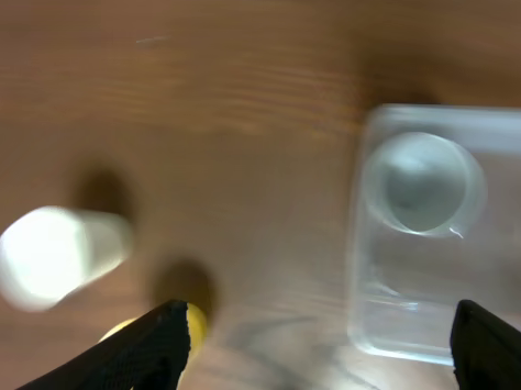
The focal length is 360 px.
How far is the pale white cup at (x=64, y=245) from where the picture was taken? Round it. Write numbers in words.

thirty centimetres

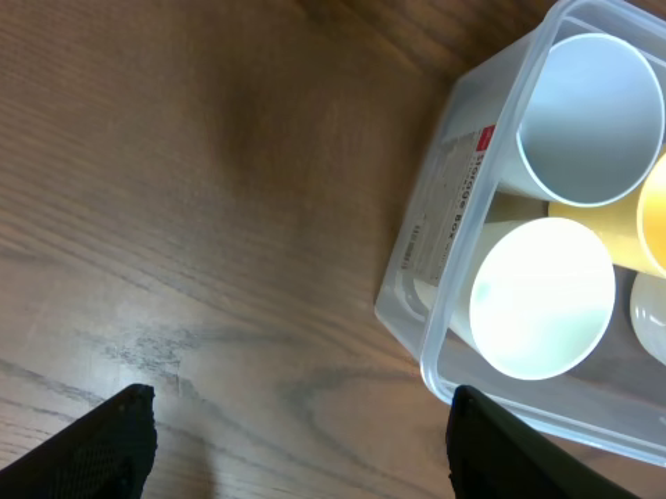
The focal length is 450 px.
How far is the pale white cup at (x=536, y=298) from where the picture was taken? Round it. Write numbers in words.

twenty-one centimetres

